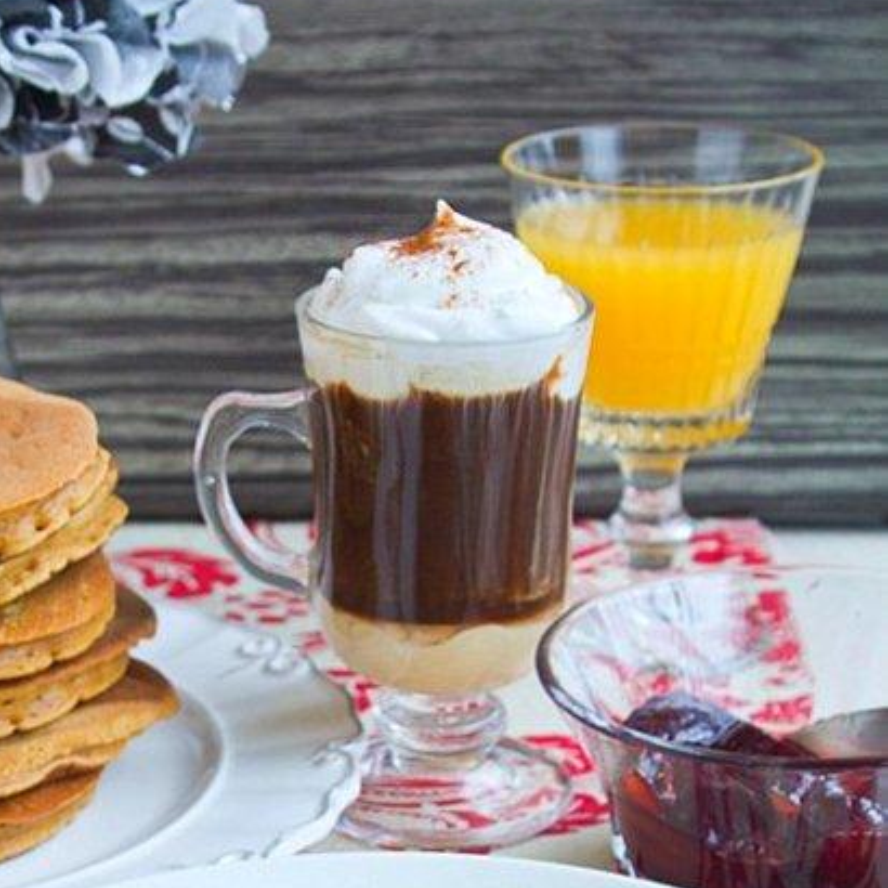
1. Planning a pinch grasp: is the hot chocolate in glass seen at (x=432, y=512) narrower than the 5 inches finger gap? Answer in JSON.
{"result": true}
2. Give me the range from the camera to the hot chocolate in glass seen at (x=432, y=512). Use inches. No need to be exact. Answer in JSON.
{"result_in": 34}
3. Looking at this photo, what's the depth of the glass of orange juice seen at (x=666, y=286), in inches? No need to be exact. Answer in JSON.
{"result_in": 38}
